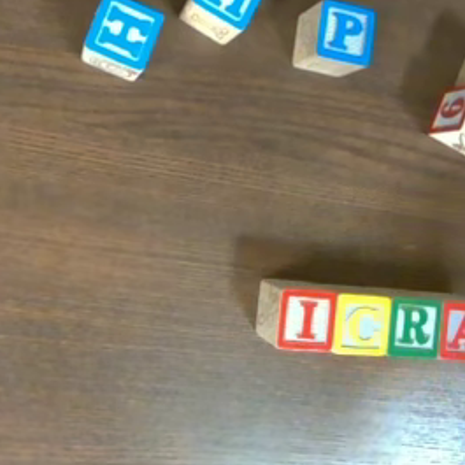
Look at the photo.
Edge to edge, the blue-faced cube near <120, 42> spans 3.0 centimeters.
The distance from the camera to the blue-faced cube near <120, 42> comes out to 26.8 centimeters.
